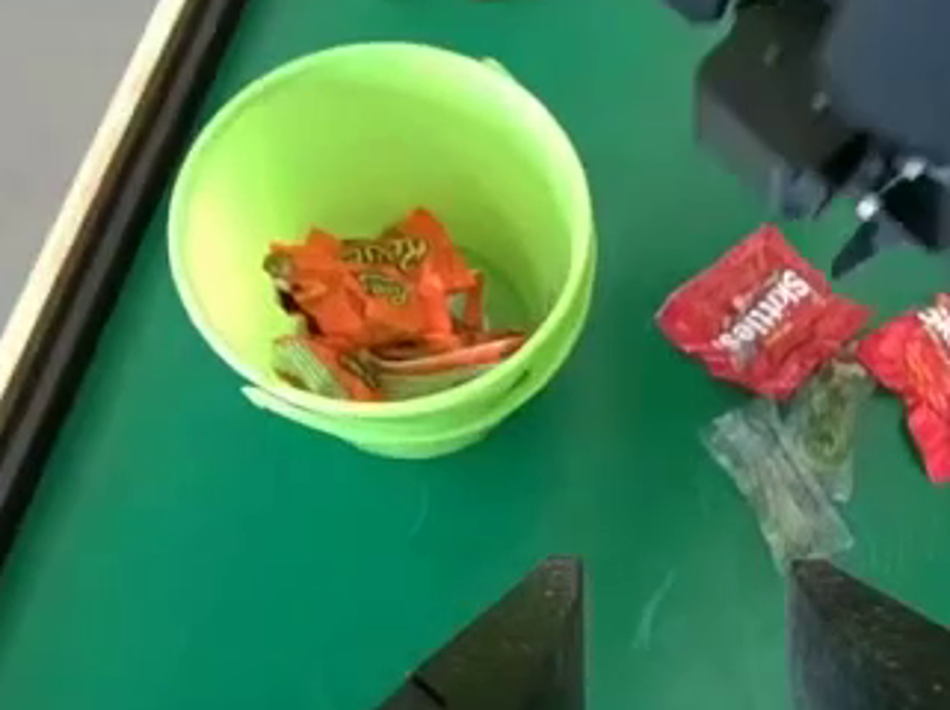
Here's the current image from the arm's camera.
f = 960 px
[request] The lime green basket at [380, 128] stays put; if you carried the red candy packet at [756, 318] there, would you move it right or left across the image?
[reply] Left.
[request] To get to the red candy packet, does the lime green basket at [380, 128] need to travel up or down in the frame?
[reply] Down.
